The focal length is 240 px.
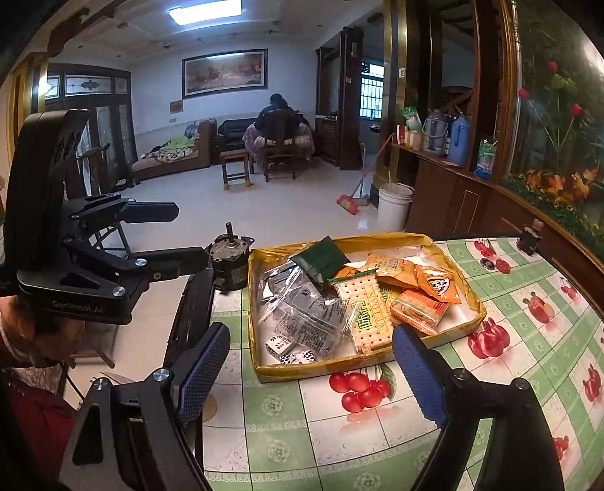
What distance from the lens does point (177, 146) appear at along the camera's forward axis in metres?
4.016

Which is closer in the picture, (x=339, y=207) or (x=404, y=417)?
(x=404, y=417)

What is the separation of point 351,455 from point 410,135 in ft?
6.842

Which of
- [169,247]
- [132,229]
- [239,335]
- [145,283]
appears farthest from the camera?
[132,229]

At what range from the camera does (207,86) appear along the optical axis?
3.870 meters

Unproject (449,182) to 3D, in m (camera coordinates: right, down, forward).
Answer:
(0.942, -0.423, 1.290)

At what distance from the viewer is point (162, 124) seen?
402.4 centimetres

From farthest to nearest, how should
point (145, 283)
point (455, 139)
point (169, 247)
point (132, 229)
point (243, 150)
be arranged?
point (243, 150) > point (132, 229) > point (169, 247) > point (455, 139) > point (145, 283)

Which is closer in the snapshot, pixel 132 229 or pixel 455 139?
pixel 455 139

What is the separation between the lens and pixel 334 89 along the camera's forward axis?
381.9 cm

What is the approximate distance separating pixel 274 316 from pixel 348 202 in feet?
7.409

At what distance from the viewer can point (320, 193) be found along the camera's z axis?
9.150 feet

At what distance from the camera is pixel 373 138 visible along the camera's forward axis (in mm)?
3977

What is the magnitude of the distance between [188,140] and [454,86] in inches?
179.88

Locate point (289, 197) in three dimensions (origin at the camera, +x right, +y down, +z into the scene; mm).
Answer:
(-139, -556, 2707)

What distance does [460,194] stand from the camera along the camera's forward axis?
1.249m

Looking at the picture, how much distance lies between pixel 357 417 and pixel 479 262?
392 millimetres

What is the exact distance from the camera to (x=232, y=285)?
324 mm

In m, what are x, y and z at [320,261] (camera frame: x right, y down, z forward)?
(0.024, 0.020, 0.304)

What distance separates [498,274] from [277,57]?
535.0cm

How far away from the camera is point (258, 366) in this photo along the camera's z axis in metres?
0.197

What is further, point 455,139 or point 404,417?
point 455,139

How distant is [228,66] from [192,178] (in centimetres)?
259.3
